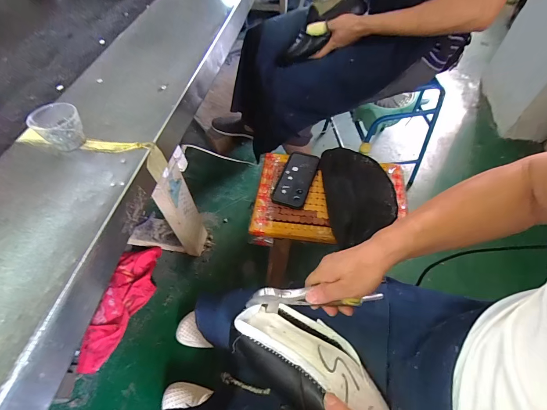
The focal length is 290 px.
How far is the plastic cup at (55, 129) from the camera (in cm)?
44.2
